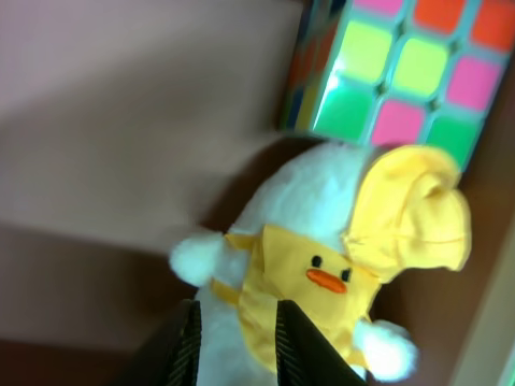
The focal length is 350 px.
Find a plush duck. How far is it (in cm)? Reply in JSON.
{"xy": [355, 216], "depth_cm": 11.2}
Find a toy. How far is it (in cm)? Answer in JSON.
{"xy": [400, 60], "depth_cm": 11.0}
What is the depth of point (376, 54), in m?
0.11
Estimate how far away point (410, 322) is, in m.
0.13
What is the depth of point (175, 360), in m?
0.07
